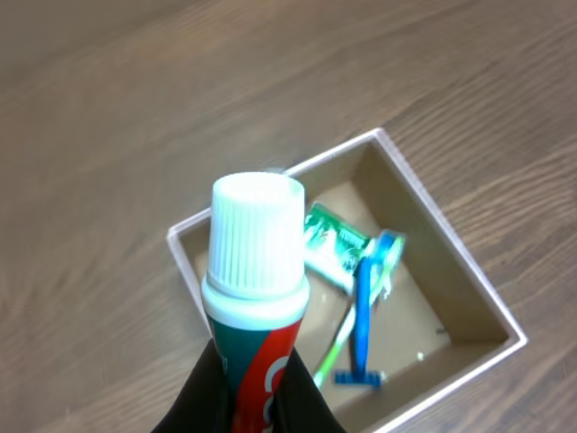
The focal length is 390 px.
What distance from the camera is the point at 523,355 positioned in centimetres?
37.4

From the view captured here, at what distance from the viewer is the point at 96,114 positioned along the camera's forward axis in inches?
16.63

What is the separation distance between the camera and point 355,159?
1.154ft

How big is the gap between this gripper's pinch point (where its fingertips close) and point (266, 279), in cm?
3.7

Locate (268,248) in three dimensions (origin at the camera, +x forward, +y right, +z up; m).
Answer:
(0.067, -0.004, -0.005)

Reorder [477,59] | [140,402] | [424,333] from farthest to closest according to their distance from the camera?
[477,59] > [424,333] > [140,402]

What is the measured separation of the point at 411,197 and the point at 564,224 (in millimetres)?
210

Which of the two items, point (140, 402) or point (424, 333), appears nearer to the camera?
point (140, 402)

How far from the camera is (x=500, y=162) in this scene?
433 millimetres

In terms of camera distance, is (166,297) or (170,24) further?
(170,24)

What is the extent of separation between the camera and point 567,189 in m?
0.428

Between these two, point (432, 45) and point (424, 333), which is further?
point (432, 45)

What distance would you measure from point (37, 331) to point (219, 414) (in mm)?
371

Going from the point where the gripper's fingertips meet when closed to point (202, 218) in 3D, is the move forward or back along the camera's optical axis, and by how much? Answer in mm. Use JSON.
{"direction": "forward", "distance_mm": 196}

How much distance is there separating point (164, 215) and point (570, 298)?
40.4cm

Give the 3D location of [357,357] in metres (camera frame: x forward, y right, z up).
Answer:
(0.349, 0.060, -0.125)

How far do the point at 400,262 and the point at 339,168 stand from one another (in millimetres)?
115

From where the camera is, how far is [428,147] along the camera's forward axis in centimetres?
43.4

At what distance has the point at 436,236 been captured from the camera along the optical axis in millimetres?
306

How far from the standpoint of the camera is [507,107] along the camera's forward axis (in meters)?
0.455

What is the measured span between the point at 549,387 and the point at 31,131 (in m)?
0.578

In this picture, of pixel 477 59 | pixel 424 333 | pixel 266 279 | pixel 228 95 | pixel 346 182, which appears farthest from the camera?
pixel 477 59

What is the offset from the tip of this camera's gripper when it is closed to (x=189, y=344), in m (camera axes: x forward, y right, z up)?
(0.260, -0.083, -0.085)

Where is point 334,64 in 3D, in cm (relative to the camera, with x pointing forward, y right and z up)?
(46.0, 5.3, 17.7)

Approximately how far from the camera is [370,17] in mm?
484

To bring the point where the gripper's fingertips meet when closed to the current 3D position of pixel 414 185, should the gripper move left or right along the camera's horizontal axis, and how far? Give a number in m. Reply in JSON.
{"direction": "right", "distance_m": 0.104}

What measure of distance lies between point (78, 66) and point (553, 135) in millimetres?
543
